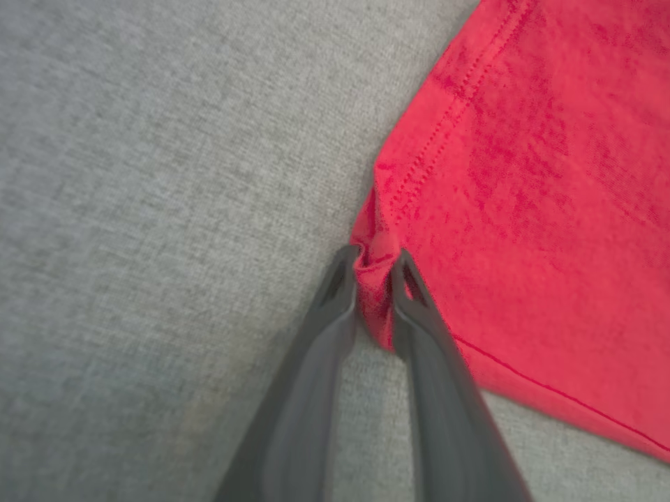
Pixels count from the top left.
> What's the camera's distance to the spot at (355, 113)? Measure in m.
About 0.107m from the camera.
> please estimate depth for the spot at (21, 406)
Measure in m.
Roughly 0.069m.
> Estimate depth: the spot at (114, 414). Measure in m.
Depth: 0.074m.
> How far off is the spot at (141, 424) from whoever took this picture? Measure in m.
Around 0.075m.
> The spot at (154, 259) or the spot at (424, 148): which one is farther away from the camera?
the spot at (424, 148)
> What is the Euclidean distance between the spot at (114, 414) and the spot at (141, 424)? Measure in m.
0.006m
> distance the spot at (355, 113) and the spot at (21, 406)
Measure in m.
I'd say 0.108m.
